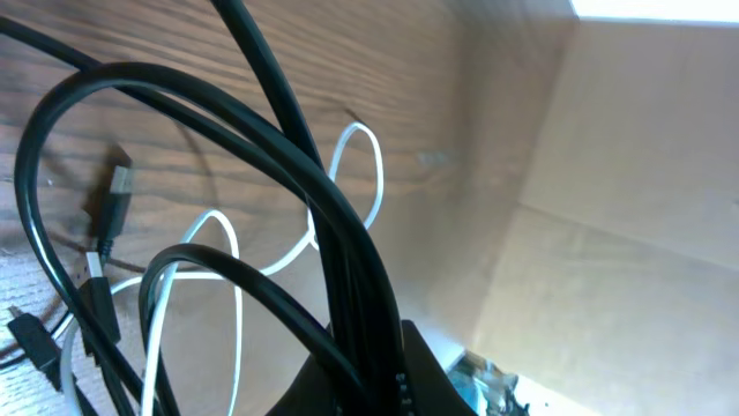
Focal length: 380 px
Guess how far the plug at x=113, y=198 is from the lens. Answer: about 17.5 cm
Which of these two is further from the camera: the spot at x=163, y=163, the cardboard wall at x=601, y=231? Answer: the cardboard wall at x=601, y=231
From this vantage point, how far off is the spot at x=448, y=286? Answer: about 65.1 cm
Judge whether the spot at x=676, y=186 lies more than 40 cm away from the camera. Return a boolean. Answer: true
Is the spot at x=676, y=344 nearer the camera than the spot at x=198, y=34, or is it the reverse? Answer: the spot at x=198, y=34
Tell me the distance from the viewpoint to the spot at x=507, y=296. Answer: about 91.0 cm
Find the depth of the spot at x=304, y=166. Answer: about 7.3 cm
